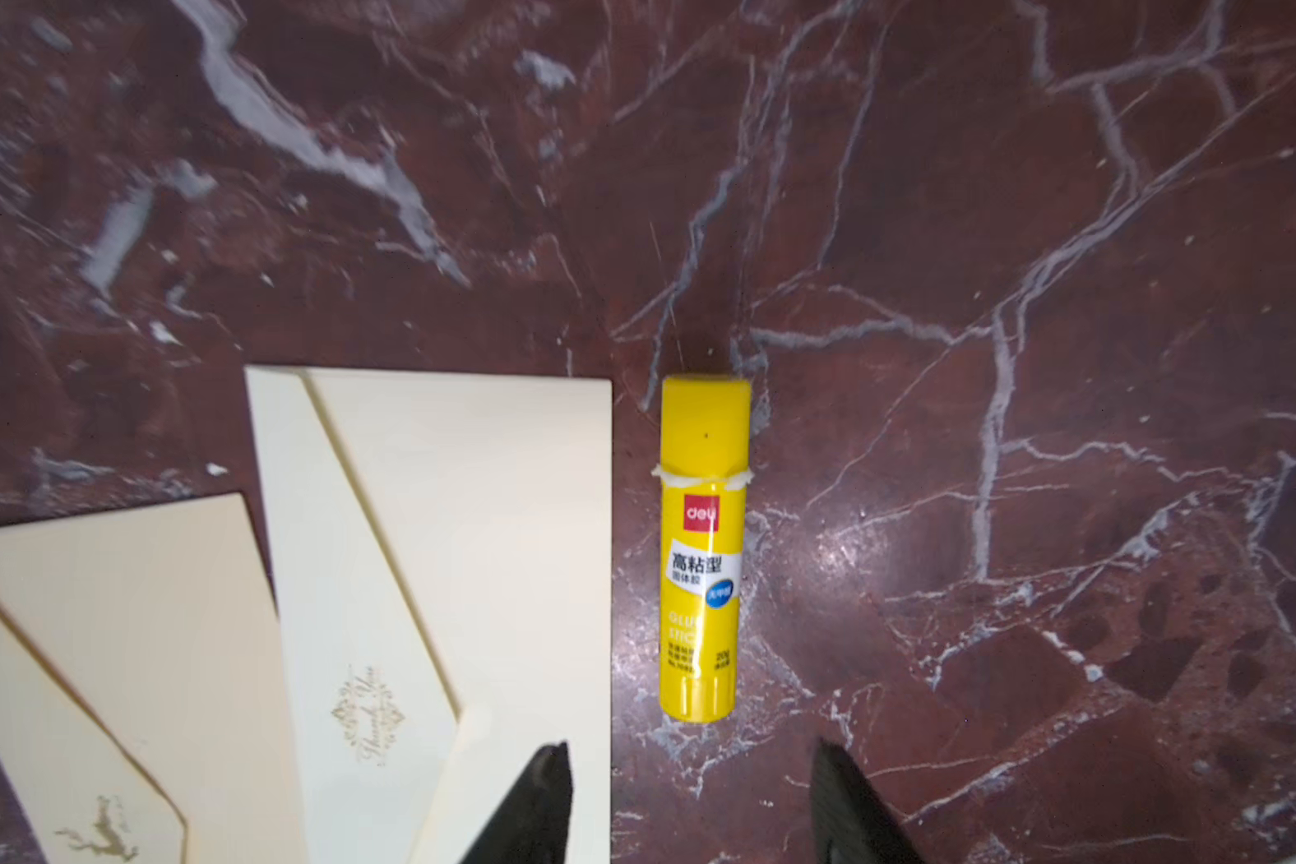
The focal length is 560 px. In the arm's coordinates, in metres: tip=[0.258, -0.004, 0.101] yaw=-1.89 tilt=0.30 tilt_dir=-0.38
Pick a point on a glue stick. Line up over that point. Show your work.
Glue stick: at (701, 554)
Where the gripper would land: (687, 600)
Error right in the picture: about 0.004 m
Error up in the picture: about 0.014 m
Picture right, in the arm's axes = (cos(yaw), sin(yaw)) = (cos(-1.89), sin(-1.89)) = (-0.314, -0.949)
Picture up, in the arm's axes = (-sin(yaw), cos(yaw)) = (0.949, -0.314)
Move = error right * picture right + error up * picture up = 0.004 * (-0.314, -0.949) + 0.014 * (0.949, -0.314) = (0.012, -0.008) m
Goal = tip + move = (0.258, -0.004) + (0.012, -0.008) = (0.270, -0.012) m
Distance to move = sqrt(0.012^2 + (-0.008)^2) = 0.014 m
Lined up before the move (within 0.02 m)? 0.014 < 0.02, so yes
